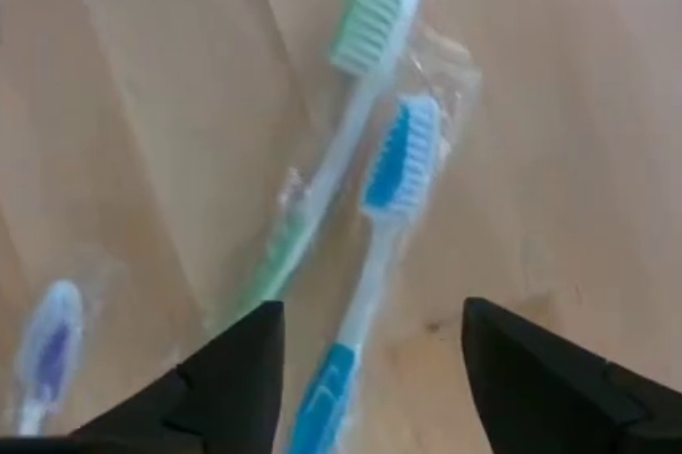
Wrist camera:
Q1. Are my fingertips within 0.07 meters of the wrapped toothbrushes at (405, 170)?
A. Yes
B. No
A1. A

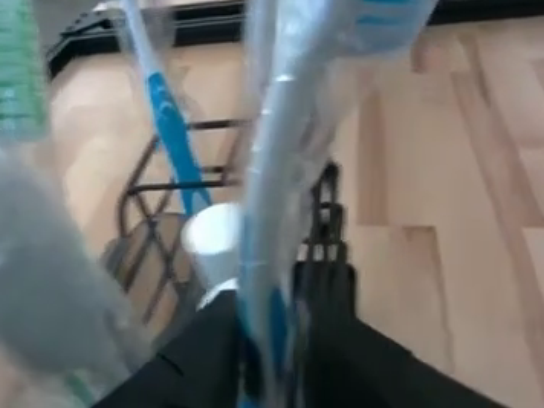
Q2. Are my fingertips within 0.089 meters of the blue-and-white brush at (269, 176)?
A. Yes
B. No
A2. A

